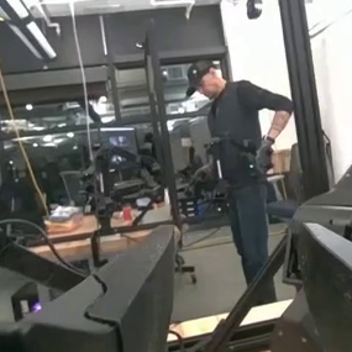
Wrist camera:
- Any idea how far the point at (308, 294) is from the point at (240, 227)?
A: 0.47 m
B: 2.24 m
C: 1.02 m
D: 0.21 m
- B
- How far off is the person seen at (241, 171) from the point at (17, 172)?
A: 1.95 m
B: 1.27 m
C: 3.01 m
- C
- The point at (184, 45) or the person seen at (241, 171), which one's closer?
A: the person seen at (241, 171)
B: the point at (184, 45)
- A
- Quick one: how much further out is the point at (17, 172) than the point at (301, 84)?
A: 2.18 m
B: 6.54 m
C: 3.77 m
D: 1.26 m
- C
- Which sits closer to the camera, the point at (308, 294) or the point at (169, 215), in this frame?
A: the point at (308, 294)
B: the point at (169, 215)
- A
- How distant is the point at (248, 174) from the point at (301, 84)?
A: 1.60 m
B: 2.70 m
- A
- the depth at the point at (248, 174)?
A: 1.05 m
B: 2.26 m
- B
